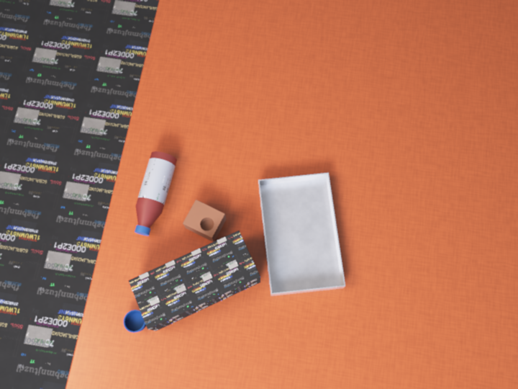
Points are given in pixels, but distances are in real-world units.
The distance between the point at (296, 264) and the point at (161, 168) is 13.2 inches.
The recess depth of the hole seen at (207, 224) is 0.7 inches.
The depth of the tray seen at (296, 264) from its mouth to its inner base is 1.3 inches.
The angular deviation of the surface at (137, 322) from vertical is 90°.
